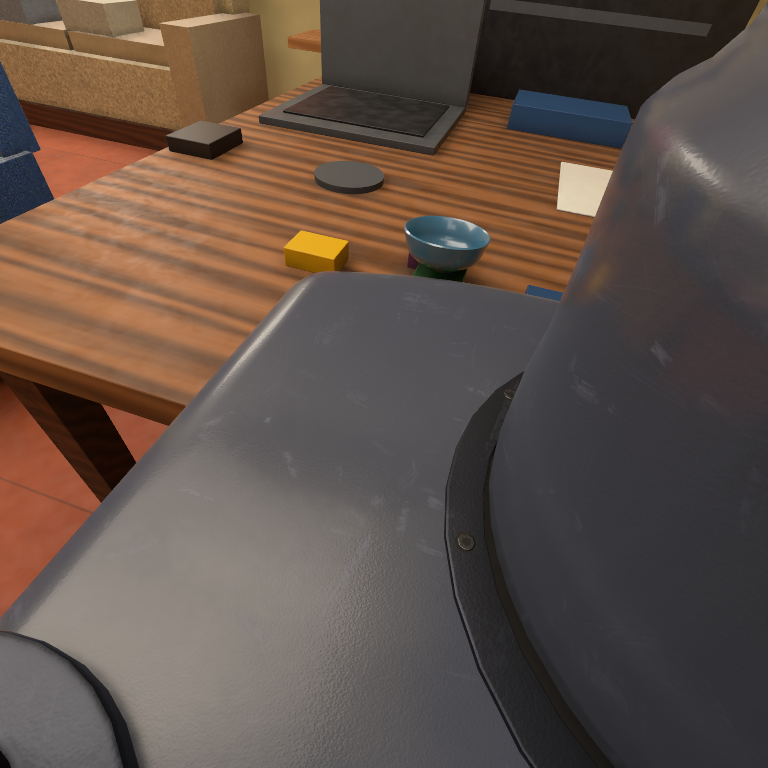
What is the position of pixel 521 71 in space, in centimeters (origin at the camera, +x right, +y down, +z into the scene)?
(42.8, -97.4, 135.0)

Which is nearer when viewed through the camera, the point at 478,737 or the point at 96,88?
the point at 478,737

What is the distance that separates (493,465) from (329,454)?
4.8cm

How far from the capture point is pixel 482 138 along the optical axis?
1.100 metres

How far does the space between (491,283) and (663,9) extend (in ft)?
3.878

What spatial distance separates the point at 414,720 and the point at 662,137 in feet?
0.359

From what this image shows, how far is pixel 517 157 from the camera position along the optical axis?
3.338ft

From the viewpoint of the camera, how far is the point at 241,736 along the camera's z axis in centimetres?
8.4

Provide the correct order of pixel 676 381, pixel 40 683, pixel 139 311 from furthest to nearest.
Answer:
pixel 139 311 → pixel 40 683 → pixel 676 381

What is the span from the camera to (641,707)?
2.61 inches

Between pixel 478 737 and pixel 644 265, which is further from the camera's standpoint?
pixel 478 737

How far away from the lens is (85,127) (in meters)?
2.917

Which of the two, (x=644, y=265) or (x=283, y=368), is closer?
(x=644, y=265)

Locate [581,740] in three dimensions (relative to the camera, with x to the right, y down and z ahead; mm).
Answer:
(40, 72, 88)

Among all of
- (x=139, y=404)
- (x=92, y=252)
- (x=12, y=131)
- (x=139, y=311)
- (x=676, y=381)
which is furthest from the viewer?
(x=12, y=131)

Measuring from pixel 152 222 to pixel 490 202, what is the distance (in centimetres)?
59.2

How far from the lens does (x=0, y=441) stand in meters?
1.248

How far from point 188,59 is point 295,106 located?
193.4 centimetres

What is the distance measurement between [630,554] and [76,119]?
395.4 centimetres

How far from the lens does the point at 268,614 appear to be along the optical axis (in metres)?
0.100

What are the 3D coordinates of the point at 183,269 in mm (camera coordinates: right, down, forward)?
(-276, -157, 595)

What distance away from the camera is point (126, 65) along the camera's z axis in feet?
8.464

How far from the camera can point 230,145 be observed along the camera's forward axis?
0.915 metres
